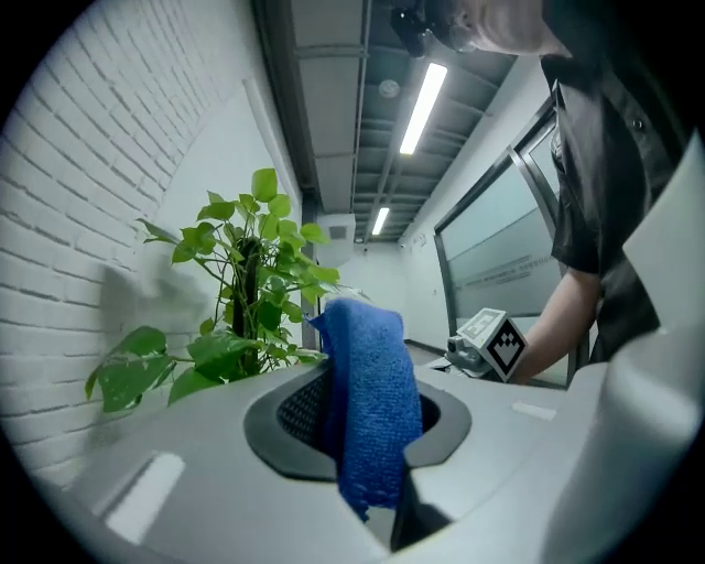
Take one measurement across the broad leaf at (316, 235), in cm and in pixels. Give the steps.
Real span ≈ 13.8 cm
Opposite edges: (302, 226), (328, 243)
Span in pixels = √((328 - 302)² + (243 - 226)²) = 31 px
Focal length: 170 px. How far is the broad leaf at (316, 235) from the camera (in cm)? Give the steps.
Distance = focal length × real span / span in pixels = 170 × 13.8 / 31 = 75.7 cm
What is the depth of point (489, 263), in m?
2.006
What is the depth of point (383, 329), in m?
0.085
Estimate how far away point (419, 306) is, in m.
4.017
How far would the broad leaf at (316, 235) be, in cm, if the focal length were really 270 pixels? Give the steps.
Distance = focal length × real span / span in pixels = 270 × 13.8 / 31 = 120.2 cm
